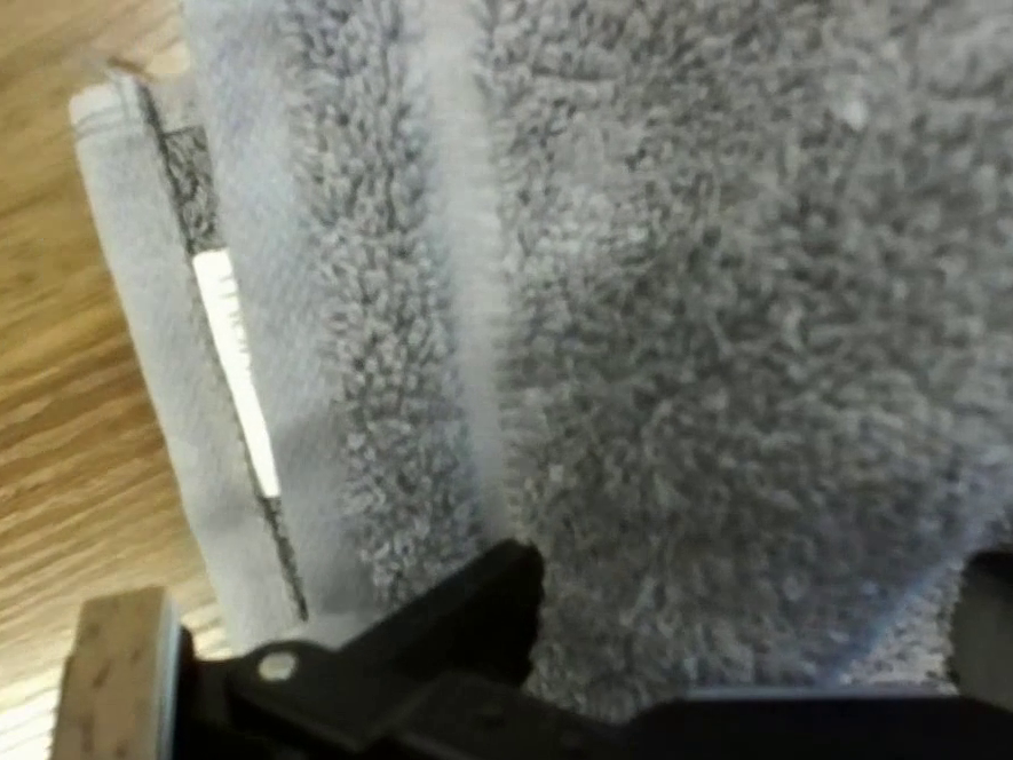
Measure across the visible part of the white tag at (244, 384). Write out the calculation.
Physical span ~ 4.2 cm
Edges: (208, 252), (276, 497)
Apparent span = sqrt((276 - 208)**2 + (497 - 252)**2) = 254 px
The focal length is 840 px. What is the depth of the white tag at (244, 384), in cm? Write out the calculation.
Depth = focal length * physical span / apparent span = 840 * 4.2 / 254 = 13.9 cm
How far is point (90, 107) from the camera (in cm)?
13.2
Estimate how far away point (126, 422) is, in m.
0.147
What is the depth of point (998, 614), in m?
0.101
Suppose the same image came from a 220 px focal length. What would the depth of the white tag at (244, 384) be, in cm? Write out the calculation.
Depth = focal length * physical span / apparent span = 220 * 4.2 / 254 = 3.6 cm
